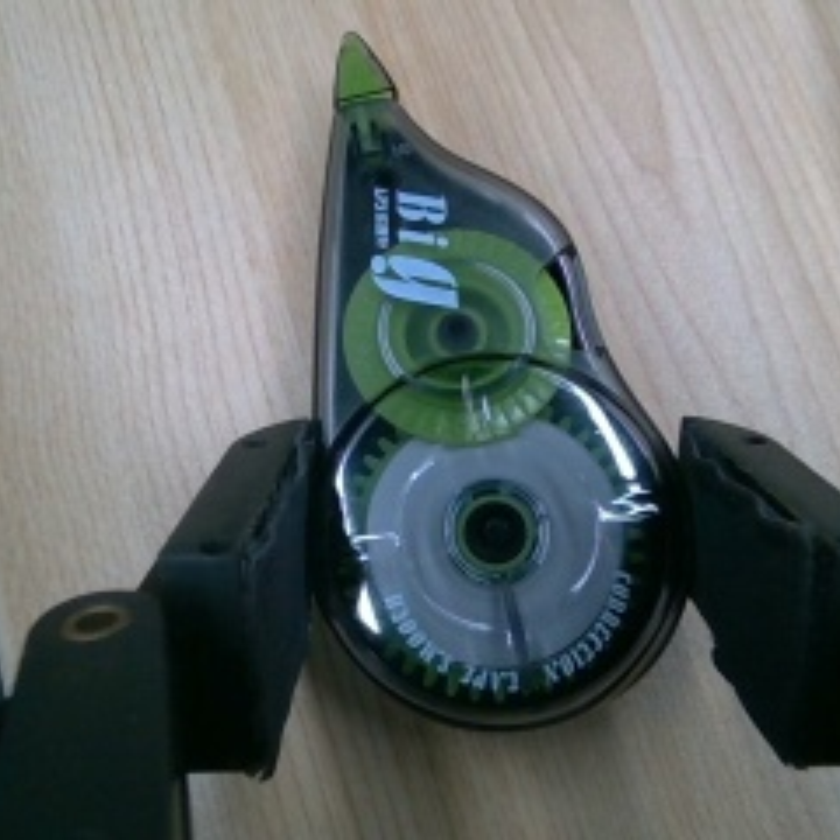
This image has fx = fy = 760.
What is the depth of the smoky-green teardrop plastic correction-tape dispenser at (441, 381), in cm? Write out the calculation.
Real span ≈ 3.6 cm
Endpoints: (320, 381), (621, 381)
Span in pixels = 621 - 320 = 301 px
Depth = focal length * real span / span in pixels = 760 * 3.6 / 301 = 9.1 cm
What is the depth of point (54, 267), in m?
0.124
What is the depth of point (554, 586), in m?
0.084
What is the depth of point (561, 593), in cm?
8.4
